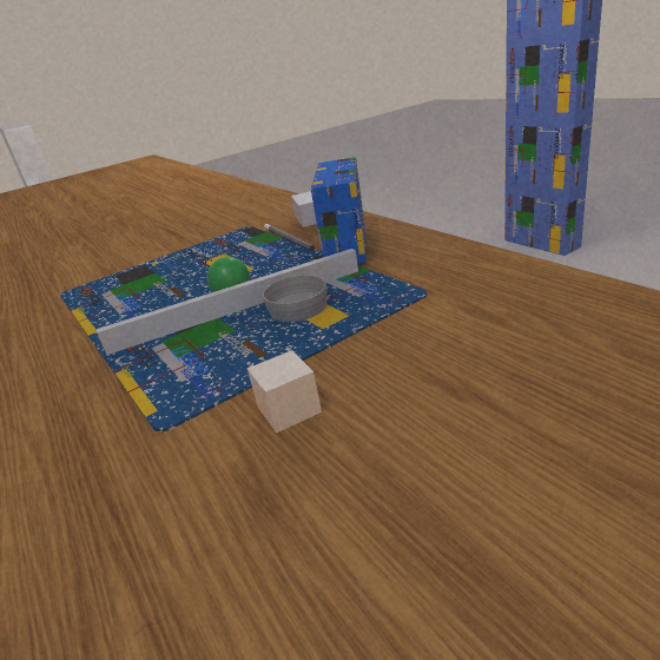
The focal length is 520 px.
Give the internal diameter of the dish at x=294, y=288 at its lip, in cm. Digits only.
5.7
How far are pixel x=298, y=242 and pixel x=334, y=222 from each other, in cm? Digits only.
10.7
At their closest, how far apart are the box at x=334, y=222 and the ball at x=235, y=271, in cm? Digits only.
8.2
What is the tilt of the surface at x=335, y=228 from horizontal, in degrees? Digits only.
90
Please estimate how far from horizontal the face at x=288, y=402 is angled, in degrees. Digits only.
90
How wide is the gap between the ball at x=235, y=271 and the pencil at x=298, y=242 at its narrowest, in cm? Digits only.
10.4
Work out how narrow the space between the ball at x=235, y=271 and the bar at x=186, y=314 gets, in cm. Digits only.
0.7
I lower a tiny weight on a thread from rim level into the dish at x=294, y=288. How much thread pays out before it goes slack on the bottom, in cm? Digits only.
1.7
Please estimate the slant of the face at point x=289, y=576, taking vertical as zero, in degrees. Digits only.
90
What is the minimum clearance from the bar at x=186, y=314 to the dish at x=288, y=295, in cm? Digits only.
0.5
